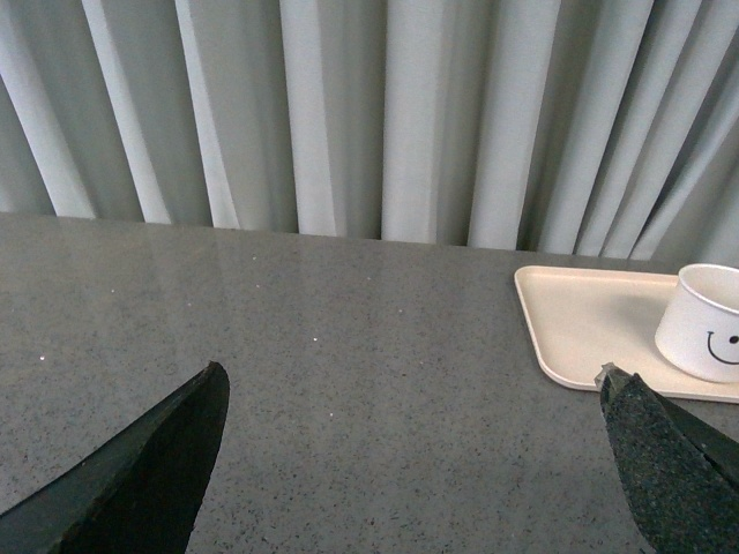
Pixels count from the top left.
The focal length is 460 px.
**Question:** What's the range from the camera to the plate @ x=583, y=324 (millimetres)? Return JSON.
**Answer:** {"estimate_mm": 522}

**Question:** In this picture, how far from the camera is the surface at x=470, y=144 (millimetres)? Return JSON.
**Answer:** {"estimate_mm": 636}

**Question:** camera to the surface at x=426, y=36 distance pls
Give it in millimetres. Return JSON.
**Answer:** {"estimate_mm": 530}

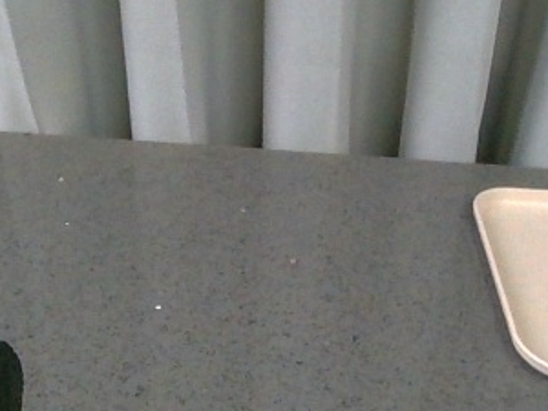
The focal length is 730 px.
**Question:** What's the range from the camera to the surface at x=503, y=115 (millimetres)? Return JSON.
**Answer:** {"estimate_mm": 700}

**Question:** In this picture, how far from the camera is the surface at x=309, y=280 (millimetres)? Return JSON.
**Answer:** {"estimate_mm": 519}

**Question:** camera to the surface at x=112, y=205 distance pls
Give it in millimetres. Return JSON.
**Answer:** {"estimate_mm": 600}

